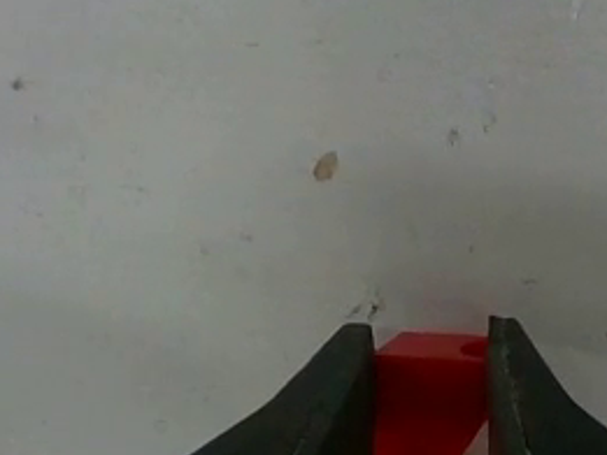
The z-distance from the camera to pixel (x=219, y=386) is 179 mm.
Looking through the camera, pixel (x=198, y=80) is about 176 mm away.
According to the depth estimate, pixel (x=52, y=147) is 192 mm from the camera.
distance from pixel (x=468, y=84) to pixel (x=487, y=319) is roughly 40 mm
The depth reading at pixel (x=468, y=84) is 151 mm.
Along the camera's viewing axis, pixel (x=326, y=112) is 164 mm out.
